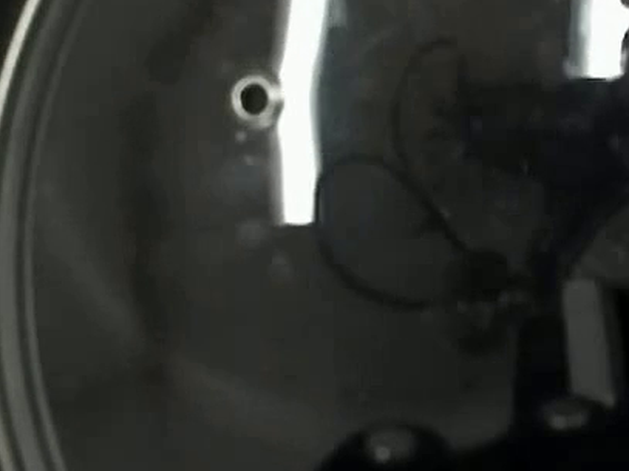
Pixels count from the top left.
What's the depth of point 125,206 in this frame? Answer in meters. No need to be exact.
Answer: 0.23 m
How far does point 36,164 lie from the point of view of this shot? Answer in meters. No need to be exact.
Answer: 0.22 m
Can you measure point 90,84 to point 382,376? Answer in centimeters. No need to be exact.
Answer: 8 cm
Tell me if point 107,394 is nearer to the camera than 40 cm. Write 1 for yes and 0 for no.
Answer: 1
